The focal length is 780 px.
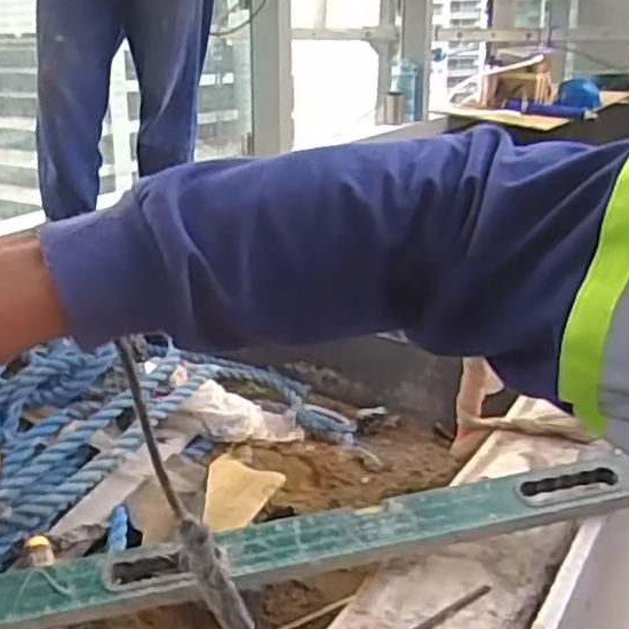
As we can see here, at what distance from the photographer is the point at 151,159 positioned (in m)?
1.577

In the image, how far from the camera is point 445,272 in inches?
14.03

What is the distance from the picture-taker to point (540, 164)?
346 millimetres

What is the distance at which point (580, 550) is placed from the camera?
84.4cm

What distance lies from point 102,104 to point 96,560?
36.99 inches

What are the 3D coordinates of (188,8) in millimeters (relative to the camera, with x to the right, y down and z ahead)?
(-224, -542, 1330)

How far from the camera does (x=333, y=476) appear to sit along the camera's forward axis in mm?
1174

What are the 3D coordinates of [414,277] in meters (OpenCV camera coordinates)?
(0.045, -0.018, 0.362)

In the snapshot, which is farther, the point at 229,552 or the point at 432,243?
the point at 229,552

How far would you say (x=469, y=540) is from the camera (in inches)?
34.56

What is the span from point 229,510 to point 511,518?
0.345 meters

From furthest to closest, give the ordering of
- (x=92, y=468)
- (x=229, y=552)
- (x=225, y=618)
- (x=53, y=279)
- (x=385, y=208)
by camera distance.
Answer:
(x=92, y=468) → (x=229, y=552) → (x=225, y=618) → (x=385, y=208) → (x=53, y=279)

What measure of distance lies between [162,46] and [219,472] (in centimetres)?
76.4

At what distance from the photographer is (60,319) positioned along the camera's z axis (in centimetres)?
33.1

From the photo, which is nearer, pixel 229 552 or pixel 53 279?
pixel 53 279

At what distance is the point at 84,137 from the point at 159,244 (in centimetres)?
124.3

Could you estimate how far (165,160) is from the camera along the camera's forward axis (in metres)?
1.582

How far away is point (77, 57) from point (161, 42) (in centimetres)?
17.0

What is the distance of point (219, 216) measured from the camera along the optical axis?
34.4cm

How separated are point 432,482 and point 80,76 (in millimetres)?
945

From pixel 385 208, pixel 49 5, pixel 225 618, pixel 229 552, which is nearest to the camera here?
pixel 385 208

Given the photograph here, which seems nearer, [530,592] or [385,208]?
[385,208]

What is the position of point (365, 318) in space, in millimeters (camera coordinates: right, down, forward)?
(24, 1, 379)
